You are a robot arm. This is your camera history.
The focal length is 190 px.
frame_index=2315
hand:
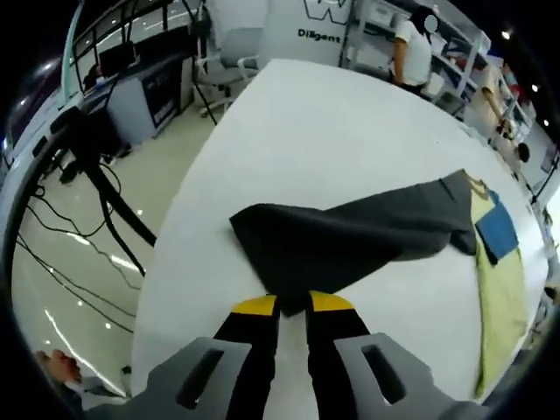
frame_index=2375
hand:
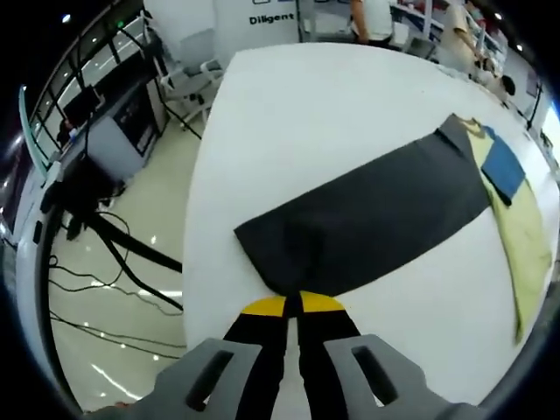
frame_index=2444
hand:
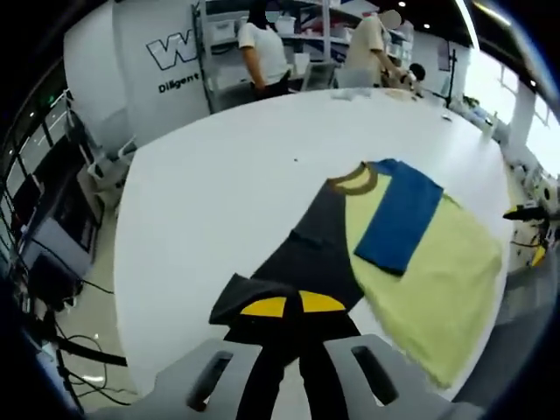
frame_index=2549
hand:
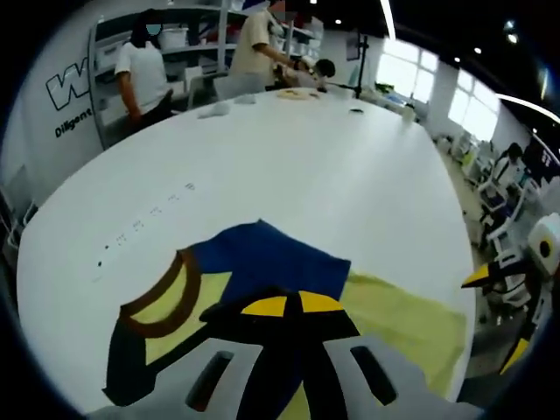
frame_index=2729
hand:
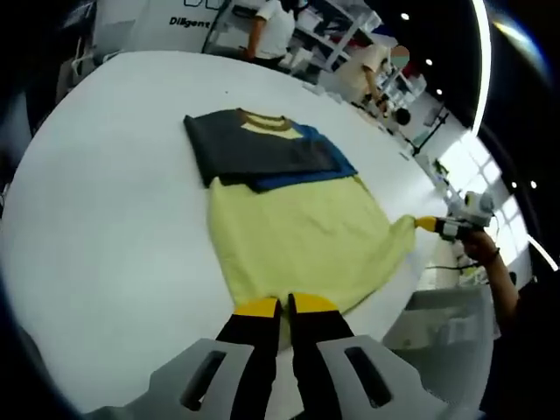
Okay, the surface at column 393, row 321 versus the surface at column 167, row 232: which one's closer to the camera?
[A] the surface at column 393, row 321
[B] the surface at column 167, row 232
[B]
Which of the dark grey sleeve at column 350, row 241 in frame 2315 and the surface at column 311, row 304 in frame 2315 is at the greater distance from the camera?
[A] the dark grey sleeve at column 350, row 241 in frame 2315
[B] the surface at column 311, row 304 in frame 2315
[A]
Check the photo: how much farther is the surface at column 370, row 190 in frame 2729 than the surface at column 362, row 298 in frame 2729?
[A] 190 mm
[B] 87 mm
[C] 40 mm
[A]
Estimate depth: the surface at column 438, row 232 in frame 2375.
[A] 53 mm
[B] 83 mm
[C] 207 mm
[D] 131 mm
[D]
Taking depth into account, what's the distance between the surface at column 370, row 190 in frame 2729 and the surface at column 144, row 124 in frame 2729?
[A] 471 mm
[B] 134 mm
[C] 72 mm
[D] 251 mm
[A]
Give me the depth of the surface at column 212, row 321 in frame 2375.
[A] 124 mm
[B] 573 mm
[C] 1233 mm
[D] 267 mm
[A]
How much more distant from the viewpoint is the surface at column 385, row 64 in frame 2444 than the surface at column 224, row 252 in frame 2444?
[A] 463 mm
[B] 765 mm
[B]
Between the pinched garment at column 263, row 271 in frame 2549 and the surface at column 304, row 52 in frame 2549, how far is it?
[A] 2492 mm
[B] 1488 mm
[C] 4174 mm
[C]
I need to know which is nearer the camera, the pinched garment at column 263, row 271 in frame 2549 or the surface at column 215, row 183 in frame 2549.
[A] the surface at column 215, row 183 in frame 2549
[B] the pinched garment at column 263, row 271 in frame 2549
[B]
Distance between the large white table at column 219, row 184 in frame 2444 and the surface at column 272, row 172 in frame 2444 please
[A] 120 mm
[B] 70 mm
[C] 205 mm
[A]
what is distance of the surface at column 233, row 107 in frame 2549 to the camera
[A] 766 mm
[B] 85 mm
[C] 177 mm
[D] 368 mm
[A]
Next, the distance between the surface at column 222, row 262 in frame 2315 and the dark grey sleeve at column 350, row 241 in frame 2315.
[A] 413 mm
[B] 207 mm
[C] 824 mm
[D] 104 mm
[D]
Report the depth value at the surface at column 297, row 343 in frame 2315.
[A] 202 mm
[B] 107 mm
[B]
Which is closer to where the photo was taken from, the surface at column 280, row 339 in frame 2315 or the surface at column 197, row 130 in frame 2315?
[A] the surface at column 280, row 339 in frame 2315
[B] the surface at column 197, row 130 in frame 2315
[A]
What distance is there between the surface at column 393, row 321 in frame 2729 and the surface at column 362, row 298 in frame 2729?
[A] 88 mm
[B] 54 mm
[A]
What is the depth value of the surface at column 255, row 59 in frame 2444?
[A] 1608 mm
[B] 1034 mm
[B]
